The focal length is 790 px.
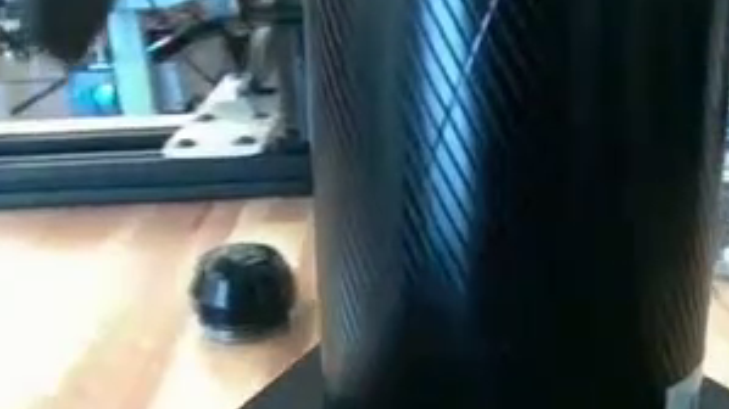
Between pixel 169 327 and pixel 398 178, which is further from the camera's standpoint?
pixel 169 327

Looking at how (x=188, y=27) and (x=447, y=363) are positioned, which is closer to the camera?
(x=447, y=363)

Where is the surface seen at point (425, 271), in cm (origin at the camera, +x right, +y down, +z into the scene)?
(0.5, 0.5, 6.4)

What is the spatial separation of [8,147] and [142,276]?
18.2 centimetres

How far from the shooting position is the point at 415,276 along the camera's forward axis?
6.4 cm

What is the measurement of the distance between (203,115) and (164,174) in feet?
0.212

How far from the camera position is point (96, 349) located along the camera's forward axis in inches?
10.51

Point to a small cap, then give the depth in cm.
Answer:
(242, 288), 26.5 cm

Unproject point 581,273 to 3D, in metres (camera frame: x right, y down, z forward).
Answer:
(0.017, 0.006, 0.062)

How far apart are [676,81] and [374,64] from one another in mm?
24

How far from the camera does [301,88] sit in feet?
1.357

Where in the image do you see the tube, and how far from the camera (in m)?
(510, 113), 0.059 m

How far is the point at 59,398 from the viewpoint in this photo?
241 millimetres

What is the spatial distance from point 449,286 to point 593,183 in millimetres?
14

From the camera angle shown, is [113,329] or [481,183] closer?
[481,183]

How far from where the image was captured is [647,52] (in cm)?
5.9

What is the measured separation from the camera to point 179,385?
242mm

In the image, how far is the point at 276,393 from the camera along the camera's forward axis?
0.086m

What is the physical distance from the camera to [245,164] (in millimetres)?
391
